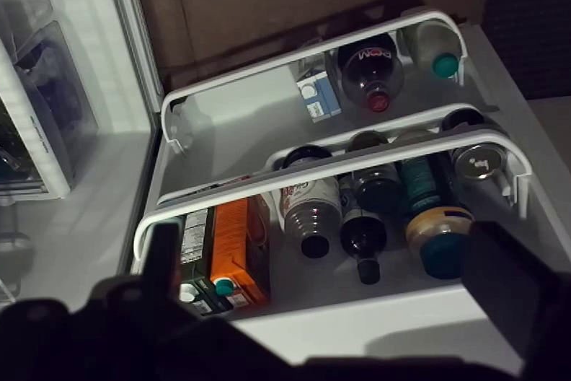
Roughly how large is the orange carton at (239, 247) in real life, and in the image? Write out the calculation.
True size ≈ 16.8 cm
Edge pixels: (239, 200), (239, 306)
Size in pixels = 306 - 200 = 106 px
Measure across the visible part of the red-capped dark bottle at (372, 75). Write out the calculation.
True size ≈ 11.2 cm
Edge pixels: (341, 85), (401, 66)
Size in pixels = sqrt((401 - 341)^2 + (85 - 66)^2) = 63 px
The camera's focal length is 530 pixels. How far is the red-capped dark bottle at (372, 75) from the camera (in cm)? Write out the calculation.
Distance = focal length * true size / size in pixels = 530 * 11.2 / 63 = 94.2 cm
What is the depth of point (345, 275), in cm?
81.2
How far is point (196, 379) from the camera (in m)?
0.088
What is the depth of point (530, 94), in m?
1.358
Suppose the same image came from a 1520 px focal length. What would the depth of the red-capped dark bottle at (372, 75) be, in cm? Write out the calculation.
Distance = focal length * true size / size in pixels = 1520 * 11.2 / 63 = 270.2 cm
